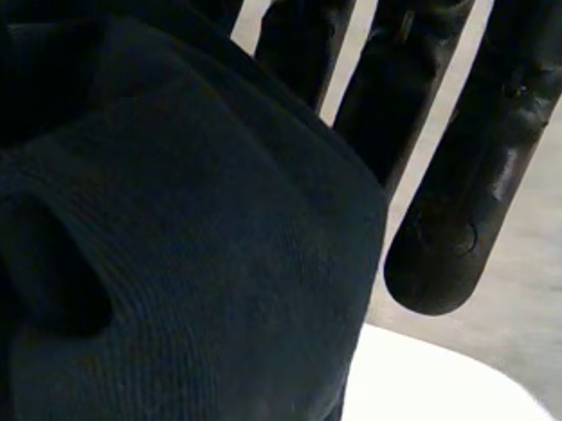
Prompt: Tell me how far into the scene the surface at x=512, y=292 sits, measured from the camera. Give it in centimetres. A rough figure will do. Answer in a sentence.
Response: The surface at x=512, y=292 has a depth from the camera of 51 centimetres.

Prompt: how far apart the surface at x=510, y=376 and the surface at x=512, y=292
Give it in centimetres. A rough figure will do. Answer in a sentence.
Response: As the crow flies, the surface at x=510, y=376 to the surface at x=512, y=292 is 6 centimetres.

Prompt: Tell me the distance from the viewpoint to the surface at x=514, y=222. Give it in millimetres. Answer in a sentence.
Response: The surface at x=514, y=222 is at a depth of 506 millimetres.

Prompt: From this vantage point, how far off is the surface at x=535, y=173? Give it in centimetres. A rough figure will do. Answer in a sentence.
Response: The depth of the surface at x=535, y=173 is 50 centimetres.

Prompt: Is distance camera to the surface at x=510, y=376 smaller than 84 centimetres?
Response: yes

